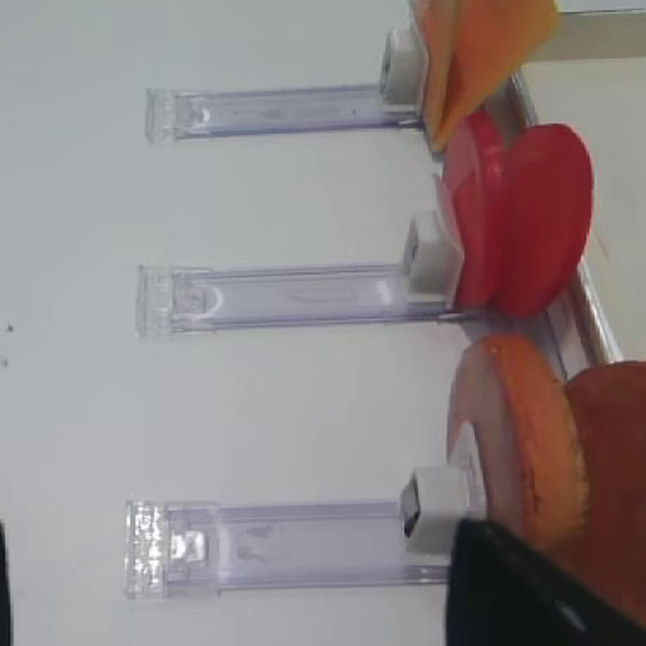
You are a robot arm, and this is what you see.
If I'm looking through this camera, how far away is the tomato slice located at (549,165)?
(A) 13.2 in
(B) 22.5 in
(A)
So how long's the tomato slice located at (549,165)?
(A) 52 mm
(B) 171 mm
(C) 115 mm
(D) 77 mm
(D)
